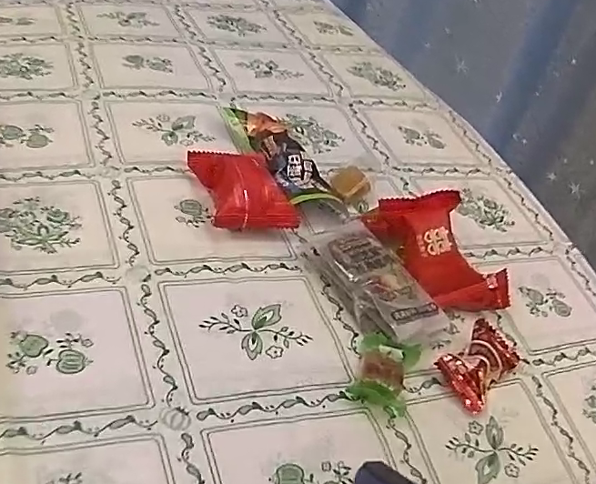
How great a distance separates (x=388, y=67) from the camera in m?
0.615

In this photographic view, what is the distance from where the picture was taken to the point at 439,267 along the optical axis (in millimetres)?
376

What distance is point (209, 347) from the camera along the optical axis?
32.0 centimetres

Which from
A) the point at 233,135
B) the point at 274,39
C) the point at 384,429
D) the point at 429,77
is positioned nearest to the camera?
the point at 384,429

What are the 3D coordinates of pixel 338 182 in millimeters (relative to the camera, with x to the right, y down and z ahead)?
(26, -38, 439)

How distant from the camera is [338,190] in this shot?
1.431ft

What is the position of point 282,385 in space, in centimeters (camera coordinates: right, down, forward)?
(-0.6, 6.7, 31.6)

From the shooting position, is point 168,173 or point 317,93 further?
point 317,93

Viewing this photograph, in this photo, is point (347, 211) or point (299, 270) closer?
point (299, 270)

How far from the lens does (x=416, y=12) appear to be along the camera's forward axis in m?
1.000

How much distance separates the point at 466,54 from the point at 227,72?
609 mm

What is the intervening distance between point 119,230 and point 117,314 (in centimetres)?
6.2

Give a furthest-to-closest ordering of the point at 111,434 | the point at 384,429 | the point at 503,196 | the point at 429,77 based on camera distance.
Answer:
the point at 429,77
the point at 503,196
the point at 384,429
the point at 111,434

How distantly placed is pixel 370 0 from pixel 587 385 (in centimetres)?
76.0

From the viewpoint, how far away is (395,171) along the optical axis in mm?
492

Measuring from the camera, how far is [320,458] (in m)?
0.291

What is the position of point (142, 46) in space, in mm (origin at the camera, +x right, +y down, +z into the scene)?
(-122, -162, 531)

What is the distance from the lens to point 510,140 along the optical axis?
123.1 centimetres

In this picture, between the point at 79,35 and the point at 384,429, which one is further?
the point at 79,35

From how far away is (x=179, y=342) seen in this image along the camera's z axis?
1.041 ft

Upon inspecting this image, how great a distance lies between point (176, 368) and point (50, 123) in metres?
0.210

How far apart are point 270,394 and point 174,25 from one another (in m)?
0.386

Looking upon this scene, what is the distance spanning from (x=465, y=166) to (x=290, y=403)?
0.947ft
